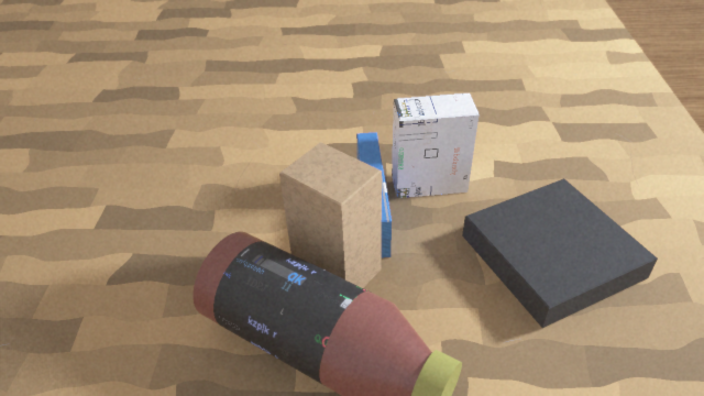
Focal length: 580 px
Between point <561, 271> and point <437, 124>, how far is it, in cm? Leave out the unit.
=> 11.9
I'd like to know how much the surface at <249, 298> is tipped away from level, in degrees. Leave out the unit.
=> 41
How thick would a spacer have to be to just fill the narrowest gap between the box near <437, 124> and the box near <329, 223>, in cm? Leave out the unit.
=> 6.1
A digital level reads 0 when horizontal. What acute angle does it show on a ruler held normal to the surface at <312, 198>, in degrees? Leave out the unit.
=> 0
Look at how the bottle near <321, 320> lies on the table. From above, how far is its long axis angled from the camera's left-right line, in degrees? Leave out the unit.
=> 32
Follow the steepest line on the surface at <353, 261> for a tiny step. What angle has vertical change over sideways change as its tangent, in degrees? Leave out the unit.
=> 90
